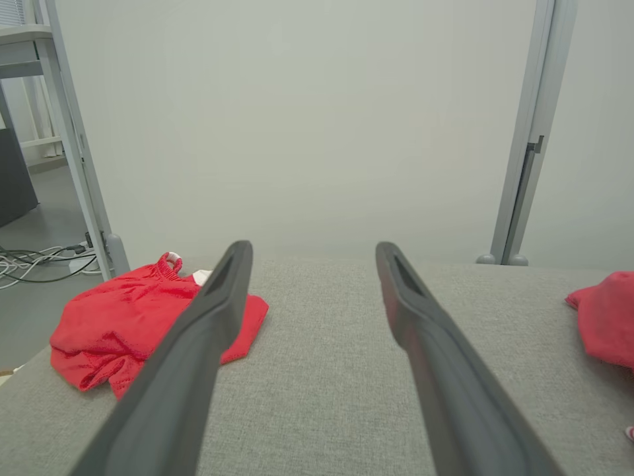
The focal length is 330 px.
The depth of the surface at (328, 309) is 354mm.
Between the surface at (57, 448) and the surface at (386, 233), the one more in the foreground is the surface at (57, 448).
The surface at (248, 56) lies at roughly 641mm from the camera.
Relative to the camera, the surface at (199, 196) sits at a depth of 797mm.
